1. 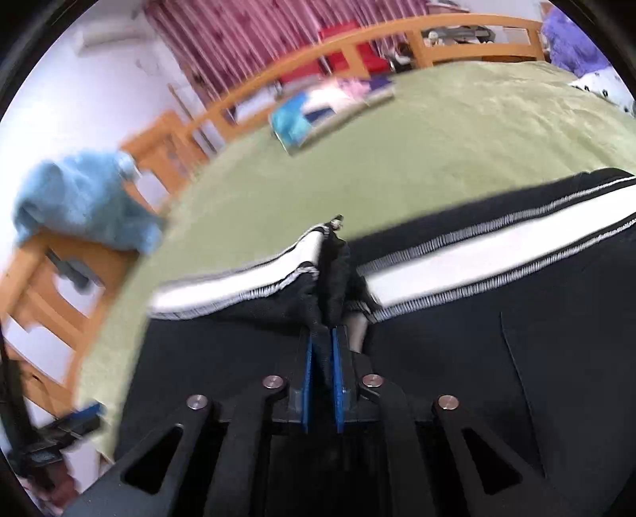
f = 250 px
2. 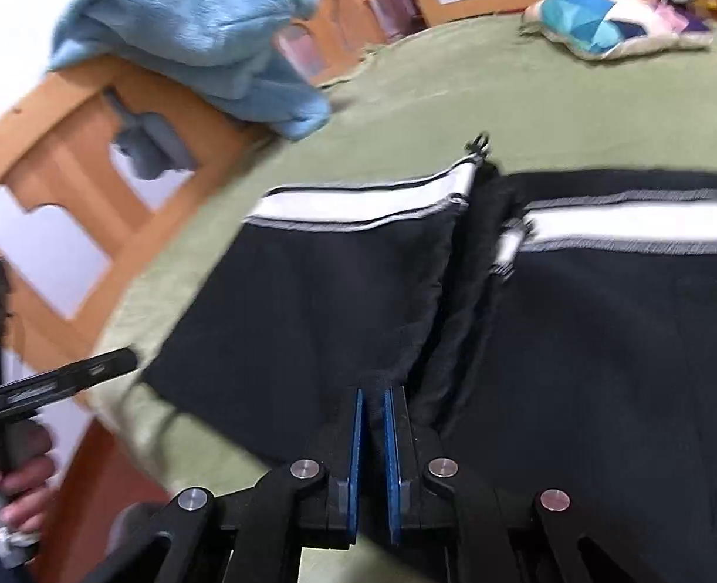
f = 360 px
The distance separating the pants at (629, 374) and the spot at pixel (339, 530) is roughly 145 millimetres.
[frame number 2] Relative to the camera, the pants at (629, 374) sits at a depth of 129 millimetres.
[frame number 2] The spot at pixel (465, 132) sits 373 millimetres from the camera.
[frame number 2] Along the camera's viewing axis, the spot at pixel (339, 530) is 63 millimetres out.
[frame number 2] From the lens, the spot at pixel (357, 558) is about 138 millimetres away.
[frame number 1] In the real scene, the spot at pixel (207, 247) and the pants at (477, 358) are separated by 419 millimetres, point to point.
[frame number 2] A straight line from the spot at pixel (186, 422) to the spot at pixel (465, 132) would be 399 millimetres long.
